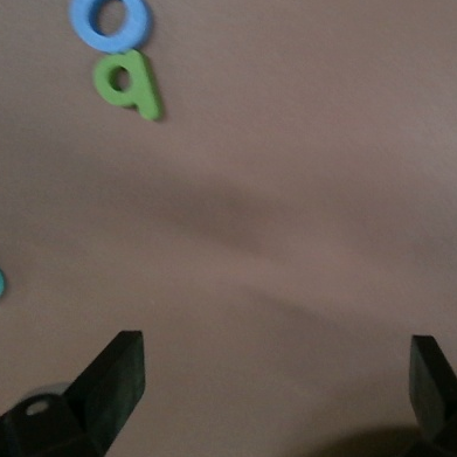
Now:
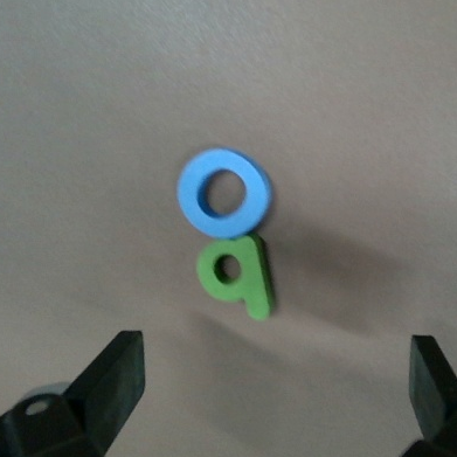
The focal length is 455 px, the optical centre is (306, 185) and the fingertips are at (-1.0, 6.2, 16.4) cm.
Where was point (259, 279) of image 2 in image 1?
[148, 87]
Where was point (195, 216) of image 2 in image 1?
[87, 35]
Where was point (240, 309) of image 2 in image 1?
[133, 112]
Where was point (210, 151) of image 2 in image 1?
out of view
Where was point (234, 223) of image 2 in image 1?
[121, 40]
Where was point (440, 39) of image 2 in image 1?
out of view
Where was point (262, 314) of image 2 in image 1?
[153, 115]
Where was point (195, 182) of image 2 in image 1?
[86, 5]
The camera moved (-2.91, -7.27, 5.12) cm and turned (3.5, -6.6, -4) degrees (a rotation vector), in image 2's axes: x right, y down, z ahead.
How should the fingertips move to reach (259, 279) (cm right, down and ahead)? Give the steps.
Match in image 1: (148, 87)
Lens distortion: small
Without the rotation = (148, 87) rotated by (-3.5, 6.6, 4) degrees = (212, 110)
Shift in y = 110 − 279 = -169 px
Pixels from centre = 110 − 185 = -75 px
Depth = (focal length × move down − pixels from centre × move ahead) ÷ shift = (455 × (-7.27) − (-75) × 5.12) ÷ (-169) = (-3307.85 − (-384)) ÷ (-169) = -2923.85 ÷ (-169) = 17.3 cm
Right of the camera = (x − centre x) × depth ÷ focal length = (259 − 306) × 17.3 ÷ 455 = -1.8 cm
Down from the camera = (y − centre y) × depth ÷ focal length = (279 − 185) × 17.3 ÷ 455 = 3.6 cm
Offset = (right, down, depth) − fingertips = (-1.8, 3.6, 17.3) − (-1.0, 6.2, 16.4) = (-0.8, -2.6, 0.9) cm
Between the fingers? no
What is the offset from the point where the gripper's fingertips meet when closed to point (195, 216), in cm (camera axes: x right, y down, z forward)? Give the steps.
Match in image 1: (87, 35)
Lens distortion: small
Without the rotation = (87, 35) rotated by (-3.5, 6.6, 4) degrees = (161, 59)
Shift in y = 59 − 216 = -157 px
Pixels from centre = 59 − 185 = -126 px
Depth = (focal length × move down − pixels from centre × move ahead) ÷ shift = (455 × (-7.27) − (-126) × 5.12) ÷ (-157) = (-3307.85 − (-645.12)) ÷ (-157) = -2662.73 ÷ (-157) = 17.0 cm
Right of the camera = (x − centre x) × depth ÷ focal length = (195 − 306) × 17.0 ÷ 455 = -4.1 cm
Down from the camera = (y − centre y) × depth ÷ focal length = (216 − 185) × 17.0 ÷ 455 = 1.2 cm
Offset = (right, down, depth) − fingertips = (-4.1, 1.2, 17.0) − (-1.0, 6.2, 16.4) = (-3.1, -5.0, 0.6) cm
Between the fingers? no
